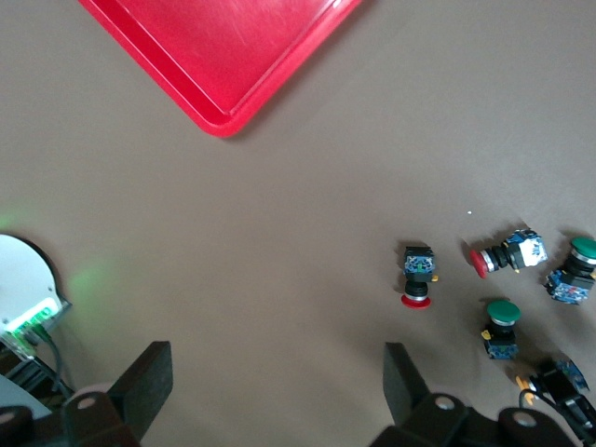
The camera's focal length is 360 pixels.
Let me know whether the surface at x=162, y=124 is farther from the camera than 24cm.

Yes

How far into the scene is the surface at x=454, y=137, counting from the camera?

41.8cm

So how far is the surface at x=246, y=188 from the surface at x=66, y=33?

29.3cm

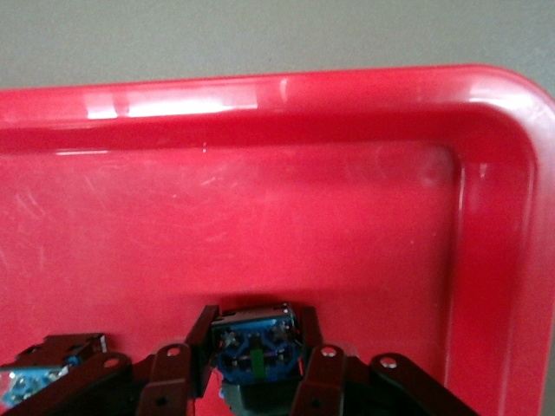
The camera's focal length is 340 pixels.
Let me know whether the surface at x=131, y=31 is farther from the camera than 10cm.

Yes

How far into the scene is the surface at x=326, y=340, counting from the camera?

16.2cm

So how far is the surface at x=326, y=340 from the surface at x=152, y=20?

16.3cm

